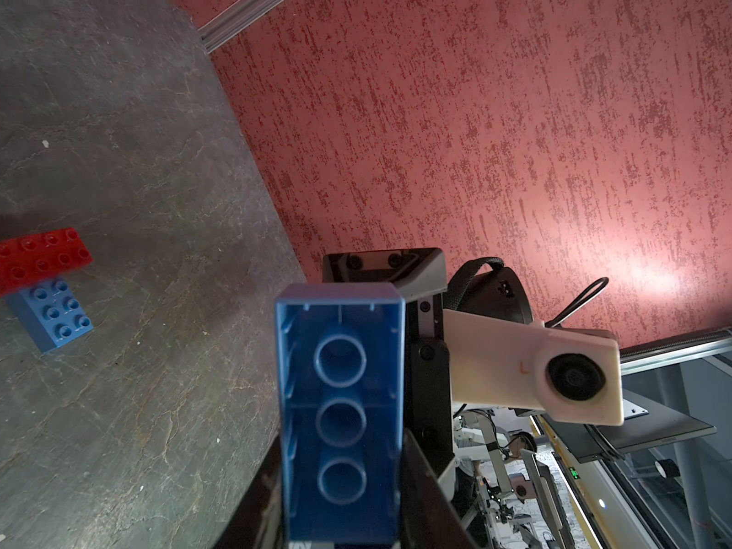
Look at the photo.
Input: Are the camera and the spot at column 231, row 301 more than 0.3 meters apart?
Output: Yes.
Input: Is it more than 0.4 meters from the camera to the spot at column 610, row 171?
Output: Yes.
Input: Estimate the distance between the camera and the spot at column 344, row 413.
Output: About 0.080 meters.
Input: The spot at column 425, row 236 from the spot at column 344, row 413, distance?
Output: About 0.714 meters.
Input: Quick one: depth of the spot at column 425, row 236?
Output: About 0.768 meters.
